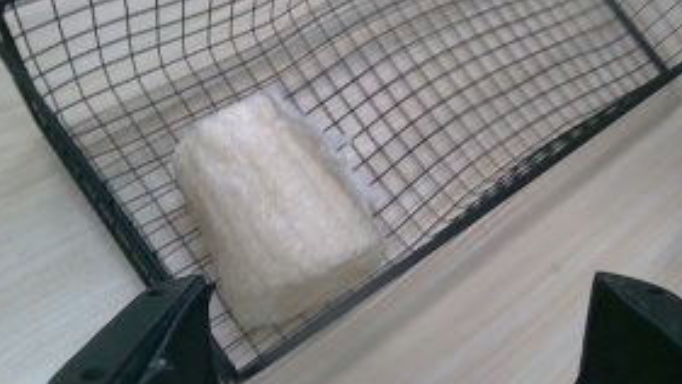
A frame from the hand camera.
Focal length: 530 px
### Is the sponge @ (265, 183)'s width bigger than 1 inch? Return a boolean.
True

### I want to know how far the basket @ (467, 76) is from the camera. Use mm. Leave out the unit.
313

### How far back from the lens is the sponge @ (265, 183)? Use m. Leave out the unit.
0.189

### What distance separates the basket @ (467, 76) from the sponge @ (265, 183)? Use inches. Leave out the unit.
7.1

